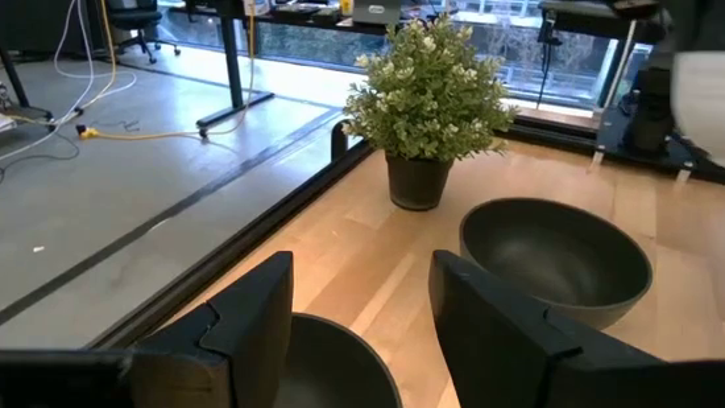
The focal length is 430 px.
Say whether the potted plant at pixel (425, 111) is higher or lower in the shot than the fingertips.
higher
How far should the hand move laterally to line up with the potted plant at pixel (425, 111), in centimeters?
9 cm right
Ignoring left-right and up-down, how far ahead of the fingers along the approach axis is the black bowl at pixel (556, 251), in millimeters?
290 mm
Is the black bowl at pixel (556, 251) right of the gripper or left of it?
right
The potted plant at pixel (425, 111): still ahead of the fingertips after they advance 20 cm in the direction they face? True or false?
true
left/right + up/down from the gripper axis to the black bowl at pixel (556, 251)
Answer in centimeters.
22 cm right / 14 cm down
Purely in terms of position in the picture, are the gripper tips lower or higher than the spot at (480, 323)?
higher
